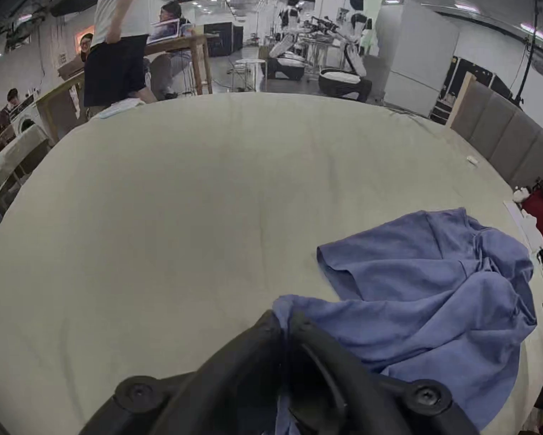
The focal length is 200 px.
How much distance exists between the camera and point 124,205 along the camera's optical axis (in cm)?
28.2

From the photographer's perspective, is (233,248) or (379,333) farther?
(233,248)

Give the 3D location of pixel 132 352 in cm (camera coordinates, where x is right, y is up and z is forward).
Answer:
(-14.8, -13.7, 14.8)

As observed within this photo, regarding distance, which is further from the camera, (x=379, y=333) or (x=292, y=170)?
(x=292, y=170)

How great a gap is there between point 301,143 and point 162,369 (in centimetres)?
44.3

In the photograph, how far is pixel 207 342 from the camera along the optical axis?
0.548ft

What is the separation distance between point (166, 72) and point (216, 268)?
2.139 m

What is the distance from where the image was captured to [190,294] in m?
0.199

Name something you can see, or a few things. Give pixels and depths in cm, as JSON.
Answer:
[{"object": "shirt", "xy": [421, 304], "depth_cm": 16.6}]

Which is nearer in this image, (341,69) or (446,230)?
(446,230)

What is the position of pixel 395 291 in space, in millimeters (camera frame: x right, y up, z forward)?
(139, -83, 190)

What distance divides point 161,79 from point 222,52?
5538 millimetres

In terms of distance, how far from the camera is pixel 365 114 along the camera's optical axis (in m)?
0.612

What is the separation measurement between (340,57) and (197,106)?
326.5 centimetres

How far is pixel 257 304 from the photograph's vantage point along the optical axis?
19.7cm

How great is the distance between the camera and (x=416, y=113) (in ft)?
7.842

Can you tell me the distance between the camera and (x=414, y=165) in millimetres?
408

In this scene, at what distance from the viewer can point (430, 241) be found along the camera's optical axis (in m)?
0.246
